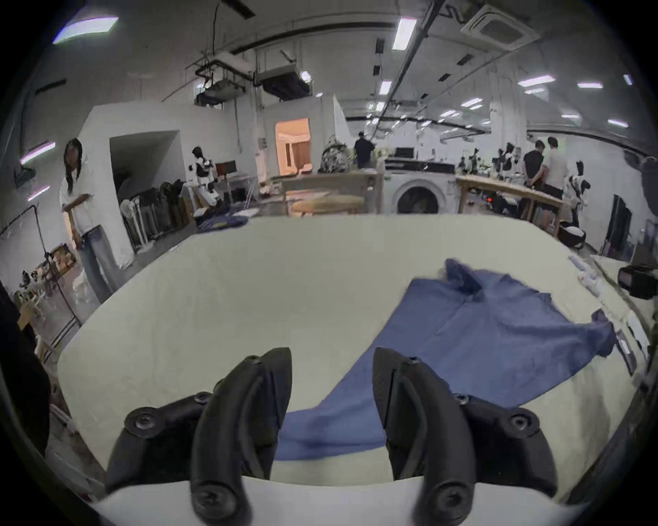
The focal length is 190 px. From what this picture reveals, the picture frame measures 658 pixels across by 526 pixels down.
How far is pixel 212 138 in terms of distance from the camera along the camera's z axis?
4.024m

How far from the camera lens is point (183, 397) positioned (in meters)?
0.205

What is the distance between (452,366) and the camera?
245 mm

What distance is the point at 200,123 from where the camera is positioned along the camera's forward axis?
11.508 feet

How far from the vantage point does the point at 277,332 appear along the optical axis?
1.101 ft

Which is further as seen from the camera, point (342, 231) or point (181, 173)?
point (181, 173)

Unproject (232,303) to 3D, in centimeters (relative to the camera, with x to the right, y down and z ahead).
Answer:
(-21.9, 9.2, 40.2)

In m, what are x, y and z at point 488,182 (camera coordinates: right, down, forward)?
(1.305, -0.668, 1.163)

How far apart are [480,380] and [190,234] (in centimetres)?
410.9

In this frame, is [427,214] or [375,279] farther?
[427,214]

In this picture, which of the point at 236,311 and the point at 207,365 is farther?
the point at 236,311

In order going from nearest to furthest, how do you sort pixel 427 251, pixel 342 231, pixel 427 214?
pixel 427 251
pixel 342 231
pixel 427 214

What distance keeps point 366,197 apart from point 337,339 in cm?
158.8

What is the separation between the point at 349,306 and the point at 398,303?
0.104 metres

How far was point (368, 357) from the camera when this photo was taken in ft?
0.921

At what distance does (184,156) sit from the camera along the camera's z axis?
10.786ft

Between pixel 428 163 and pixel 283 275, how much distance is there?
1.334 m

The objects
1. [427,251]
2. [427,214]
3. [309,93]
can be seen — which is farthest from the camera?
[309,93]

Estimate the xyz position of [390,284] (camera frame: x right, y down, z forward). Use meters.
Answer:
(0.145, 0.050, 0.445)

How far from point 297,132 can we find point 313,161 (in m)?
1.156

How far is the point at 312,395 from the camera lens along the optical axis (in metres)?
0.234

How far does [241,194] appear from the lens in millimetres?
4927

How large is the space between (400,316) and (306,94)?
6.721 metres
